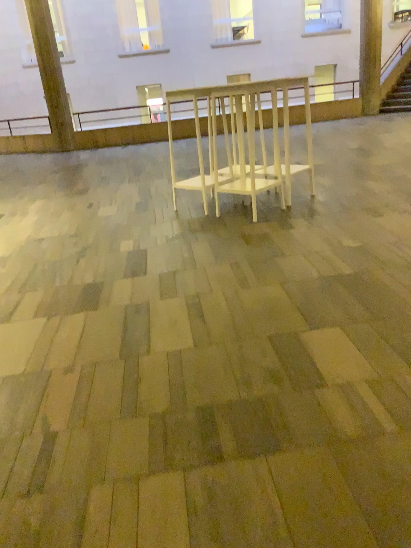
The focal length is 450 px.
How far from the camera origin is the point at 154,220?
441 centimetres

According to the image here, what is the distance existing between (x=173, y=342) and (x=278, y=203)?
254 cm

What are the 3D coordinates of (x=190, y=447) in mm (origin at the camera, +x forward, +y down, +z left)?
(1626, 643, 50)

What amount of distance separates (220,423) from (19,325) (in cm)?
152

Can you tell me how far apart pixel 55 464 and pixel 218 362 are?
0.82 meters

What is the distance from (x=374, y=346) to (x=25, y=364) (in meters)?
1.69

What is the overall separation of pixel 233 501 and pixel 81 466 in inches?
21.8

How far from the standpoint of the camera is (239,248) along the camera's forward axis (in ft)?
11.4

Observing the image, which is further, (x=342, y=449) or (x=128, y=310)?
(x=128, y=310)

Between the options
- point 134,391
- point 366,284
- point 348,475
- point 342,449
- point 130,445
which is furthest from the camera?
point 366,284

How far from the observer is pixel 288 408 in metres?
1.76

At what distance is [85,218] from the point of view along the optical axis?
4.77 meters

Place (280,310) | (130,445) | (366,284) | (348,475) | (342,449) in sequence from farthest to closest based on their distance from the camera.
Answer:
(366,284) > (280,310) > (130,445) > (342,449) > (348,475)

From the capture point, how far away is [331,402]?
5.80 ft

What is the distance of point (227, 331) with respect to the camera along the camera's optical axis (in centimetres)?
235

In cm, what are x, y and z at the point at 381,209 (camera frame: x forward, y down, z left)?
(407, -52, -159)

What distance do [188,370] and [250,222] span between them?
2.22 m

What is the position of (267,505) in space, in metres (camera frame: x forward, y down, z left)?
(1.36, 0.71, -0.19)

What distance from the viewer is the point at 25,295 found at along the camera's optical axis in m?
3.09

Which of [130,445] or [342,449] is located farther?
[130,445]

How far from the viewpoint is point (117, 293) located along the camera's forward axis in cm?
295

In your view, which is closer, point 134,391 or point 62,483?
point 62,483

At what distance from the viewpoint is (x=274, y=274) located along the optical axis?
2975 millimetres
